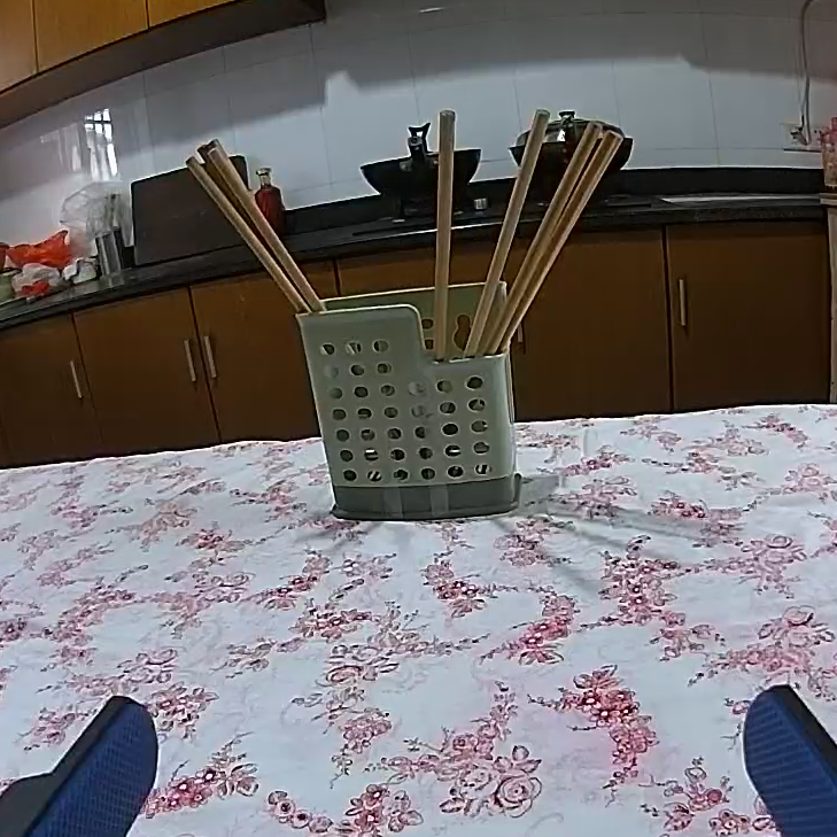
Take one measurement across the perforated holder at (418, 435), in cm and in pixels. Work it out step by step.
Real size ≈ 12.8 cm
Edge pixels: (318, 414), (511, 396)
Size in pixels = √((511 - 318)² + (414 - 396)²) = 194 px
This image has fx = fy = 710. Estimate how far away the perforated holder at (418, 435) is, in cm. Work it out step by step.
Depth = focal length × real size / size in pixels = 710 × 12.8 / 194 = 46.8 cm
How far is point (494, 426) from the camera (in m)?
0.45
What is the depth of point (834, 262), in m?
1.39
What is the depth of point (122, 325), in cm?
167.7
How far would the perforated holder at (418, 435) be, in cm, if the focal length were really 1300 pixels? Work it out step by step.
Depth = focal length × real size / size in pixels = 1300 × 12.8 / 194 = 85.8 cm
